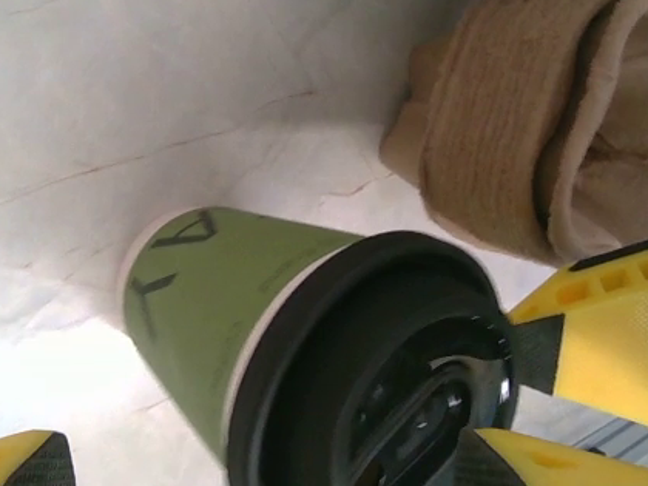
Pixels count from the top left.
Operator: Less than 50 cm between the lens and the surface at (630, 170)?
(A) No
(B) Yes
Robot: (B)
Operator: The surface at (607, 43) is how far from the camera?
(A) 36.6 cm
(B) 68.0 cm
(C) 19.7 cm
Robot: (C)
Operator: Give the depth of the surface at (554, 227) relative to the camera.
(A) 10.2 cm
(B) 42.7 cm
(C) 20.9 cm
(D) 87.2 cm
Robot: (C)
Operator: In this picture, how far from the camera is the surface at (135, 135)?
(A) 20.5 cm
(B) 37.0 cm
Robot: (A)
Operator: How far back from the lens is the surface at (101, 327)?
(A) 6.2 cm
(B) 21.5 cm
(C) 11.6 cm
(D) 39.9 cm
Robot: (B)
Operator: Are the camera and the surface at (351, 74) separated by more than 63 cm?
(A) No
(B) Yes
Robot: (A)
